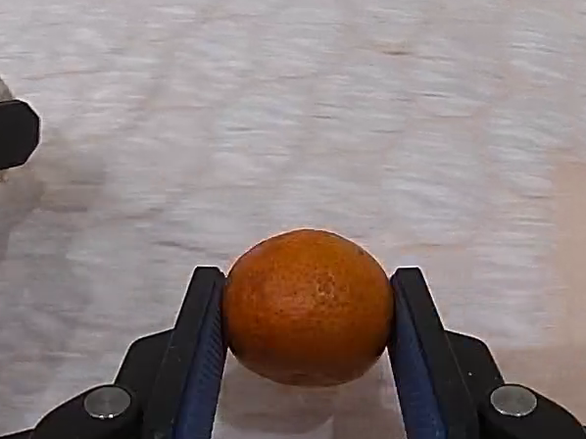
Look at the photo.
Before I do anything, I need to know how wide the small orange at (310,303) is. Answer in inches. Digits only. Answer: 1.2
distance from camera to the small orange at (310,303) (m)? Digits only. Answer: 0.104
